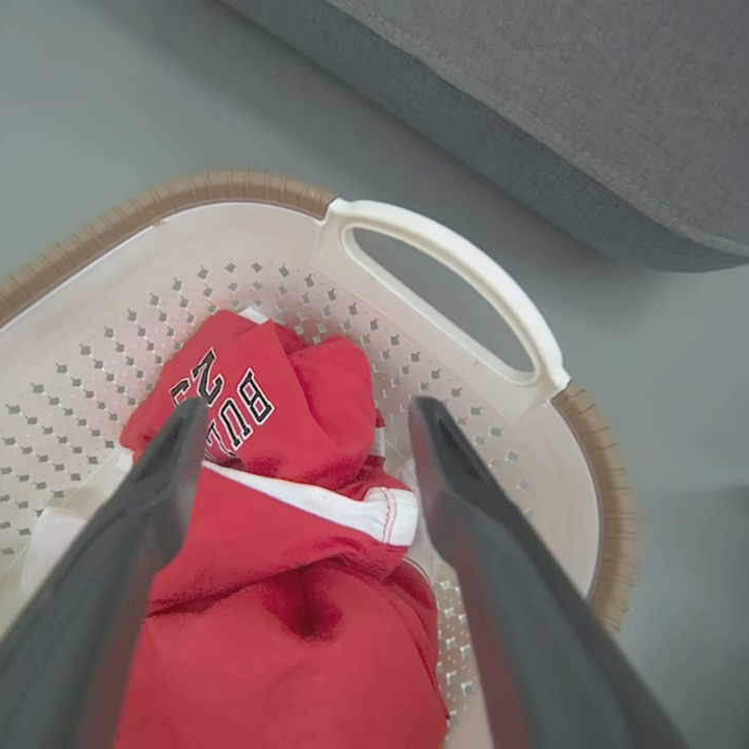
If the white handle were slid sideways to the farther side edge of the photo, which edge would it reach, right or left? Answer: left
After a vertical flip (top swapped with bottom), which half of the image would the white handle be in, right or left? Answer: right
